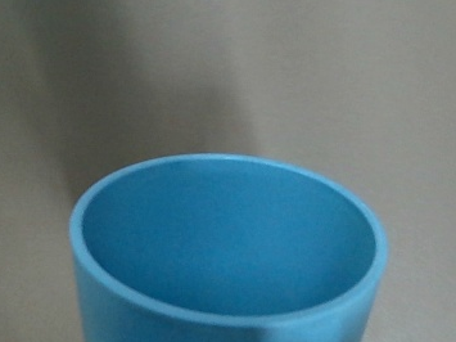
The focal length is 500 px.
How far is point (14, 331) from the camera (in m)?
0.241
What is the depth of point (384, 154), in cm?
24.8
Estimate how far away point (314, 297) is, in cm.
16.5
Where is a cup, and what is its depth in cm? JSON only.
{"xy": [228, 270], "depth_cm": 17.9}
